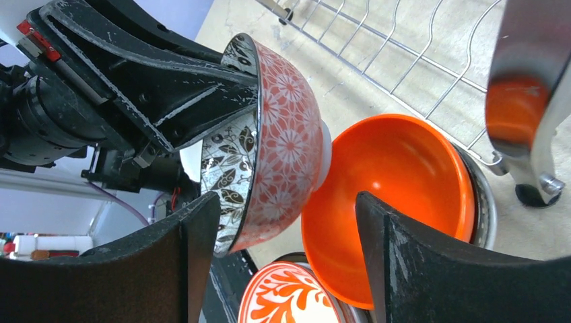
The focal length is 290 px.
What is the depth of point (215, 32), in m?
0.595
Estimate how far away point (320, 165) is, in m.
0.136
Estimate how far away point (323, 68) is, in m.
0.361
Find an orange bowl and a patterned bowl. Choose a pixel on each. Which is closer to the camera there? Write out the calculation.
Orange bowl: pixel (395, 161), depth ≈ 19.5 cm
Patterned bowl: pixel (266, 155), depth ≈ 11.0 cm
Depths: 11.0 < 19.5
Closer: patterned bowl
